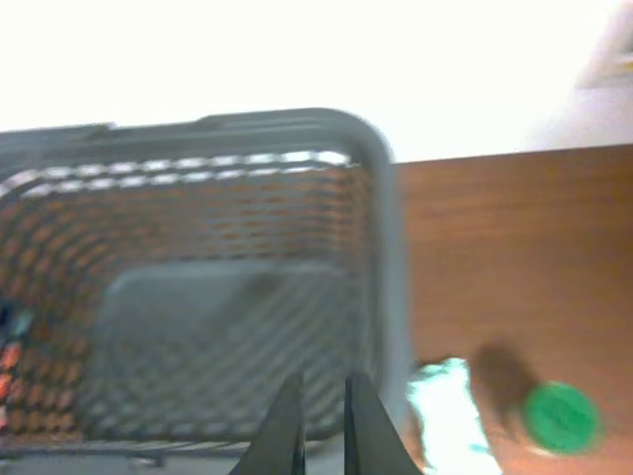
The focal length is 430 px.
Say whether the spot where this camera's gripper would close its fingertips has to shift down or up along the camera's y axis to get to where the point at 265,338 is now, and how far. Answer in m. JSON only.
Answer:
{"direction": "down", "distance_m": 0.097}

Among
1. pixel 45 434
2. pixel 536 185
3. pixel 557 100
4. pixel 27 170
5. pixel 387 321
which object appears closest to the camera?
pixel 387 321

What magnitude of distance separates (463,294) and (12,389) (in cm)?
54.4

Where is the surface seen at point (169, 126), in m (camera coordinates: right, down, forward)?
(-0.143, -0.109, 0.421)

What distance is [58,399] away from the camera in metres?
0.520

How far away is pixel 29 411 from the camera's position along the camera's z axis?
48.2 cm

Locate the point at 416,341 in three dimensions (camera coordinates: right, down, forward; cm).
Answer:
(13.0, 13.5, 55.5)

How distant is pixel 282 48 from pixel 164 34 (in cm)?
13.8

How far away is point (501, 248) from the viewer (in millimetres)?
603

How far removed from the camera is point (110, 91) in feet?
1.888

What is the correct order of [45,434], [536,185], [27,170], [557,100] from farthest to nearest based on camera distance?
[536,185] → [557,100] → [45,434] → [27,170]

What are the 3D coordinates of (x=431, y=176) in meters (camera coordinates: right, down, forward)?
(0.185, -0.098, 0.678)

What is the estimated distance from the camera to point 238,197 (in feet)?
1.615

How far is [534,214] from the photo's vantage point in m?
0.623

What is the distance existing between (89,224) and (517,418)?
56.6 cm

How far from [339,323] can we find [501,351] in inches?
8.25

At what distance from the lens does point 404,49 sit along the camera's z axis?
0.512 m

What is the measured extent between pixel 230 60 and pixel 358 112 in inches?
7.32

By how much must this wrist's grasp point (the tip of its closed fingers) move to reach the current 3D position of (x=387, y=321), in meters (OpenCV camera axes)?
(0.046, 0.023, 0.199)

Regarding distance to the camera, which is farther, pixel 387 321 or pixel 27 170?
pixel 27 170

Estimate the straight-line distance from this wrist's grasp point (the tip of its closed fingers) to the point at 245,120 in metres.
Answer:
0.348

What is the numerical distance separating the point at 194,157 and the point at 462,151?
1.413ft

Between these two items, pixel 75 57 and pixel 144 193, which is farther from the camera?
pixel 75 57

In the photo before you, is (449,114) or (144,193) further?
(449,114)

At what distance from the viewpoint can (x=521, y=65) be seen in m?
0.529

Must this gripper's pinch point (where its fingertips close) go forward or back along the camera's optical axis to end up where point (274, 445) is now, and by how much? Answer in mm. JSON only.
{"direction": "back", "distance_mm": 30}

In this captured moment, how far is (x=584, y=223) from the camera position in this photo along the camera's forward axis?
606 mm
